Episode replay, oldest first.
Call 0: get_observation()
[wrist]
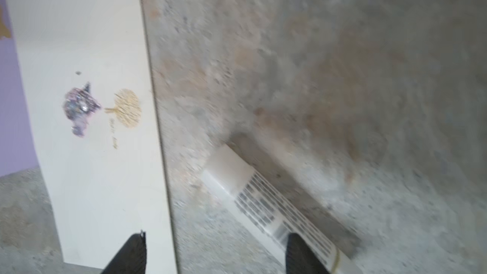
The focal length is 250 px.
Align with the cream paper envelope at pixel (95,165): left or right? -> Left
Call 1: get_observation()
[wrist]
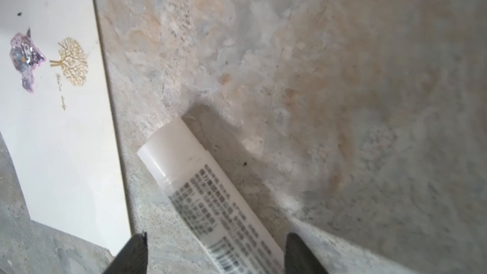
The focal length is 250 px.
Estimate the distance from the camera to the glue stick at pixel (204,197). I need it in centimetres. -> Around 9.8 cm
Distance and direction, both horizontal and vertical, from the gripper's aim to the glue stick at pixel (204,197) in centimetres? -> Left: 0.1 cm, up: 1.3 cm
